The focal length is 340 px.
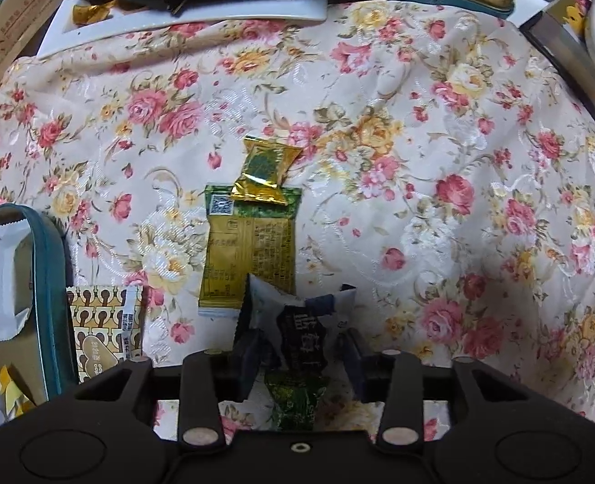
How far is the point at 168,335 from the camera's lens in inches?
6.98

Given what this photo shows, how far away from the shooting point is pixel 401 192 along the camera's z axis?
0.185 m

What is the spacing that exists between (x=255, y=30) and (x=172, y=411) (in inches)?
9.52

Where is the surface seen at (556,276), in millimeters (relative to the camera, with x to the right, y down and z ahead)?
(179, 22, 183)

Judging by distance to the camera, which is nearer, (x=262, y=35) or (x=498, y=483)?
(x=498, y=483)

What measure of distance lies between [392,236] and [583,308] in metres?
0.169

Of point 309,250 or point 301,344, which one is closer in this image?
point 301,344

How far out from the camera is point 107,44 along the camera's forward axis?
17.6 centimetres

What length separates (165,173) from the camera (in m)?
0.188

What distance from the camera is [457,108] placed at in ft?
0.628

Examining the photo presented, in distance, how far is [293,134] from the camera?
19.1 centimetres

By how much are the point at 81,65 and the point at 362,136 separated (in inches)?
7.84

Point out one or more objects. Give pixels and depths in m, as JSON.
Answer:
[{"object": "small candy packet", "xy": [265, 172], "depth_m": 0.169}, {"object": "tin lid", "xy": [56, 279], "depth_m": 0.161}, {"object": "tablecloth", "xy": [389, 97], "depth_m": 0.190}, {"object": "long sachet", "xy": [249, 251], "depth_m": 0.173}]

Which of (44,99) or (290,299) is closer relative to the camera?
(290,299)

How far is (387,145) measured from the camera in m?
0.192

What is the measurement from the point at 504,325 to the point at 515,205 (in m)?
0.079

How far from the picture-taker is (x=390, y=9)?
18.2 centimetres

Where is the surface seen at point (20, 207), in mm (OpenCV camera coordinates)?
(-171, -24, 156)
